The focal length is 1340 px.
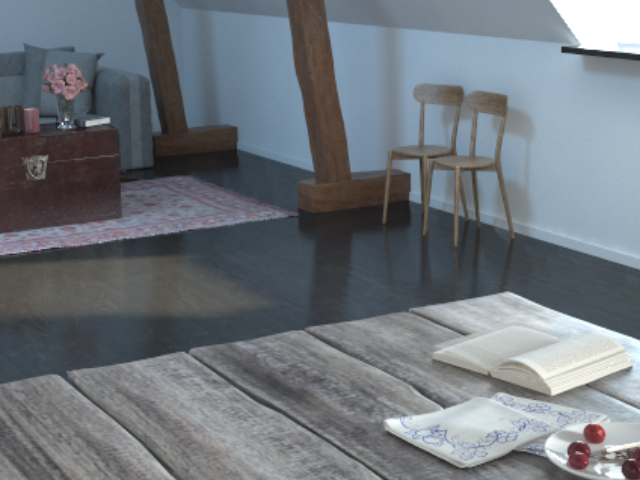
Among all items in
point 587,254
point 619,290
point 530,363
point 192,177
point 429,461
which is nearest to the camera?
point 429,461

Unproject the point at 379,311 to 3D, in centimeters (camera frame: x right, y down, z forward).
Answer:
(23, 28, 532)

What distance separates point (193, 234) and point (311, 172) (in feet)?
5.84

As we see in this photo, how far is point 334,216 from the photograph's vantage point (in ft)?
23.2

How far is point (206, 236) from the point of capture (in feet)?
21.9

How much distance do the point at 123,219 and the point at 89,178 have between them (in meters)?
0.29

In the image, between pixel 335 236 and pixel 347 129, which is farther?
pixel 347 129

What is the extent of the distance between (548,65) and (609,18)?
358 millimetres

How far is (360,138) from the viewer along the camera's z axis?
25.8ft

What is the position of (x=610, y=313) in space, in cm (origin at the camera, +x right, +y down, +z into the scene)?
(112, 28, 524)

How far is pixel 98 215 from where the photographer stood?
708 cm

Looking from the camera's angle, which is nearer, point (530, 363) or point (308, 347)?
point (530, 363)

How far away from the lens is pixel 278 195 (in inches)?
302

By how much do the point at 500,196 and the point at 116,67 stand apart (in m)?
4.02

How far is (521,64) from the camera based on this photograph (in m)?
6.42

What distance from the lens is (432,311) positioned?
2500mm

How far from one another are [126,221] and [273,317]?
2.04m

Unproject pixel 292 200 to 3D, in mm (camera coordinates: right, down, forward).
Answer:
(-158, -227, 7534)

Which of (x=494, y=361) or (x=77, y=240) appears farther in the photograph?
(x=77, y=240)

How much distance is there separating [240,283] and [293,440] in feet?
12.8

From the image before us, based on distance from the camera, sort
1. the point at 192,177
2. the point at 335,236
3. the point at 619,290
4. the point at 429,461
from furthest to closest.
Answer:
the point at 192,177
the point at 335,236
the point at 619,290
the point at 429,461

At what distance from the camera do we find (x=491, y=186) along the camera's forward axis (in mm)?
6772

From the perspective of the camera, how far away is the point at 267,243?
21.3ft
